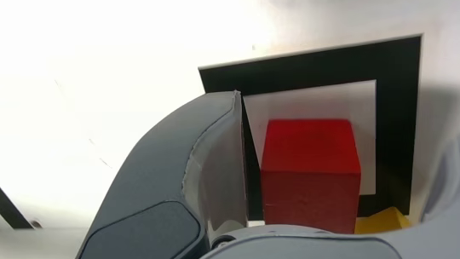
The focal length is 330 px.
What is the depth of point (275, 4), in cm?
13.7
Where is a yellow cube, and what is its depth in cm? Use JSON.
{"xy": [380, 220], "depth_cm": 19.0}
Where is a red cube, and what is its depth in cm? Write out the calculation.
Position in the image: (311, 172)
Opposite edges: (261, 176), (360, 176)
Span in pixels = 360 − 261 = 99 px
True span ≈ 3.9 cm
Distance = focal length × true span / span in pixels = 330 × 3.9 / 99 = 13.0 cm
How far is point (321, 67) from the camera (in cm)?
14.9
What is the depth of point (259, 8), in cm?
13.9
